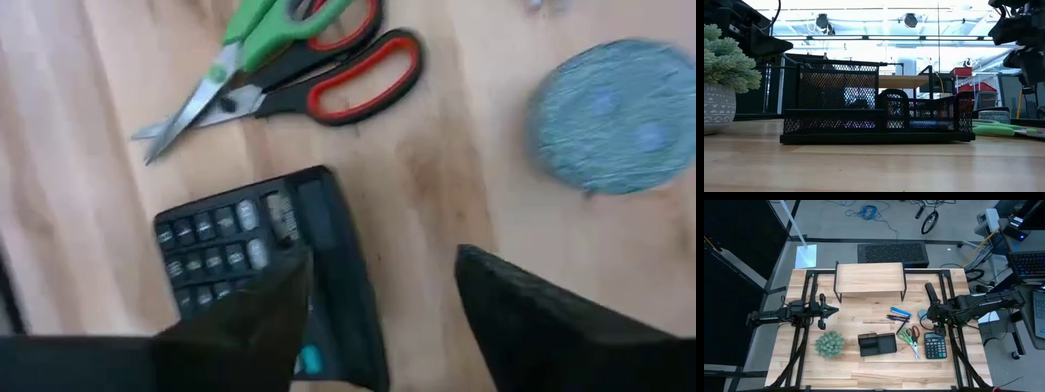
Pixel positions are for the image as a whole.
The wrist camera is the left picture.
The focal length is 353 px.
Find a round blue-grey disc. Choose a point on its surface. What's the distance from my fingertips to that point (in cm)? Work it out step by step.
Where the fingertips would meet: pixel (383, 257), depth ~ 10.9 cm
Round blue-grey disc: pixel (615, 114), depth ~ 13.9 cm
Ahead = object depth - fingertip depth = 13.9 - 10.9 = 3.0 cm
Right of the fingertips ~ 9.5 cm
Down from the fingertips ~ -5.1 cm
Distance = sqrt(ahead**2 + right**2 + down**2) = sqrt(3.0**2 + 9.5**2 + (-5.1)**2) = 11.2 cm
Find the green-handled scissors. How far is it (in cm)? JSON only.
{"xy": [272, 32], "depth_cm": 18.8}
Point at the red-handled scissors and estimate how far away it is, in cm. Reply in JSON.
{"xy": [359, 80], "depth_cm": 19.6}
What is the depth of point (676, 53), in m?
0.132
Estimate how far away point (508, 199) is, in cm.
18.7
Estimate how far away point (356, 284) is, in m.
0.178
